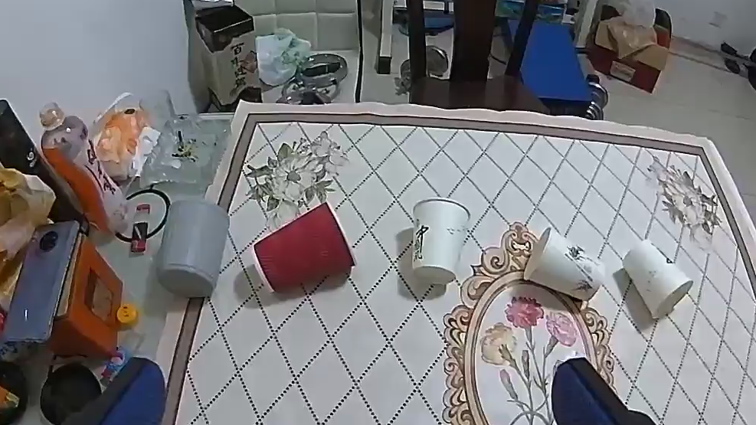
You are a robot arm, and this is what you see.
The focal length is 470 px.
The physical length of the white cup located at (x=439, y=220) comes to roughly 10.0 centimeters.
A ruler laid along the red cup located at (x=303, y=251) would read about 10.5 centimeters.
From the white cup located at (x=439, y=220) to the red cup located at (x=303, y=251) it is 16.2 centimeters.
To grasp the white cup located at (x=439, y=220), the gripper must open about 6.2 centimeters.
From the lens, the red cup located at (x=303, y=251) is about 52.8 centimeters away.
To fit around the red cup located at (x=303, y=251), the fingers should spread 7.3 centimeters.
